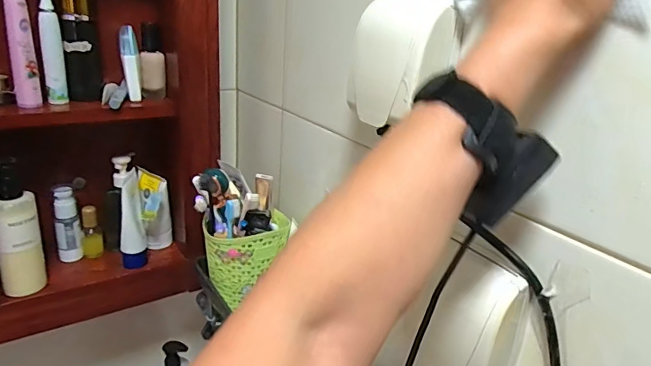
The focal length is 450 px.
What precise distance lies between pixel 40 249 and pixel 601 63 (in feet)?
2.234

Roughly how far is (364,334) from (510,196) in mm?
139

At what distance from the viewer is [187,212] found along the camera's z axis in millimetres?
700

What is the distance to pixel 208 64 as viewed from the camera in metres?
0.640

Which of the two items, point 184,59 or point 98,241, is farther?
point 98,241

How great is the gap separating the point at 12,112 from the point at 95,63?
12.7cm

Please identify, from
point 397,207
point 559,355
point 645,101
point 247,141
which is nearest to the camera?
point 397,207

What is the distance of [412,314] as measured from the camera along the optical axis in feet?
1.695

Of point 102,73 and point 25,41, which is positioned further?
point 102,73

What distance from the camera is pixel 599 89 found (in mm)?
294

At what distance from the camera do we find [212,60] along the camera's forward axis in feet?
2.098

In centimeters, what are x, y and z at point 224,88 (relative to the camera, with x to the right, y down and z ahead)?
(-17.6, -16.5, 77.1)

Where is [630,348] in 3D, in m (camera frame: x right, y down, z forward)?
(0.213, 0.115, 0.320)

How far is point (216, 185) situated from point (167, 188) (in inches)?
5.21

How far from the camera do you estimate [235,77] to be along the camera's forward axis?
2.581 feet

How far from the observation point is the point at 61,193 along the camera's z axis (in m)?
0.664

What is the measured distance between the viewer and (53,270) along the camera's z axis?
2.171ft

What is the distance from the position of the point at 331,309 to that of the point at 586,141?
0.211m

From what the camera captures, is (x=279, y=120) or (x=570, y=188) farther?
(x=279, y=120)

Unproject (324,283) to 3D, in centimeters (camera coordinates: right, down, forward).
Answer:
(0.0, 5.2, 23.5)

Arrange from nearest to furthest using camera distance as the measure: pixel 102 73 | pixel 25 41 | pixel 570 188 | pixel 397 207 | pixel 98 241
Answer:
1. pixel 397 207
2. pixel 570 188
3. pixel 25 41
4. pixel 102 73
5. pixel 98 241

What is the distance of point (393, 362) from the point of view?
20.51 inches

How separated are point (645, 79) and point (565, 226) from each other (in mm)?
113
